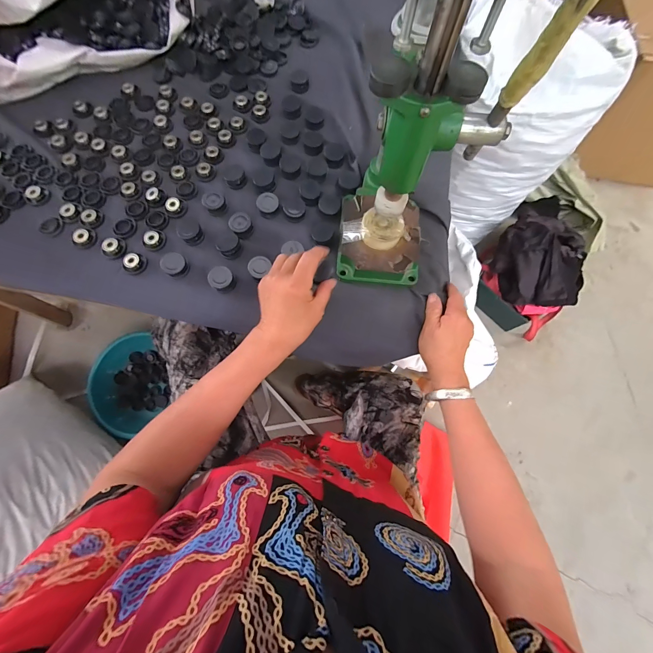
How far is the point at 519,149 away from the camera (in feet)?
2.112

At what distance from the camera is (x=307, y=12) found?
61.9cm

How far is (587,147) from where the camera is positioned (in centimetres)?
109.4

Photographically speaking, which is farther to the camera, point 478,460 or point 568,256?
point 568,256

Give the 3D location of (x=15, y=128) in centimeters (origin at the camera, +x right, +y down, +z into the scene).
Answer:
(-53.1, -33.9, 52.8)

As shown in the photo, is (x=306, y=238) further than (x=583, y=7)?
Yes

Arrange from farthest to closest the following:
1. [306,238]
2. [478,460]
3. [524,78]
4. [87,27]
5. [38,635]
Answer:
1. [87,27]
2. [306,238]
3. [478,460]
4. [524,78]
5. [38,635]

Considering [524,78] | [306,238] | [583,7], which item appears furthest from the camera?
[306,238]

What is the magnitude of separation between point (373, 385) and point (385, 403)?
4.3 centimetres

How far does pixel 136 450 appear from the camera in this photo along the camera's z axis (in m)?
0.320

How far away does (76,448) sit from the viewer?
0.646 m

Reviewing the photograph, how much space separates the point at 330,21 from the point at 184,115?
35.5 centimetres

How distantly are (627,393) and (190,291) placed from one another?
1.194 meters

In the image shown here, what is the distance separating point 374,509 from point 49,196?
64.4 centimetres

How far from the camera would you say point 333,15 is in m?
0.617

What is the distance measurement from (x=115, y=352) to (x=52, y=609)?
0.754 meters

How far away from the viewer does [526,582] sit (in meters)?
0.288

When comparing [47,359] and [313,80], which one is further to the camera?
[47,359]

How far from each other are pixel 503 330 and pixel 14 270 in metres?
1.240

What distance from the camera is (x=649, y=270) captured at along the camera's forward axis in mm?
1025

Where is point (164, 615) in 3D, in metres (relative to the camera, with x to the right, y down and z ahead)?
(-0.093, 0.166, 0.178)

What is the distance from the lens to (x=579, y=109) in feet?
1.964

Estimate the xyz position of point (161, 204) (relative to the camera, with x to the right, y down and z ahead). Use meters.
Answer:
(-0.257, -0.191, 0.483)
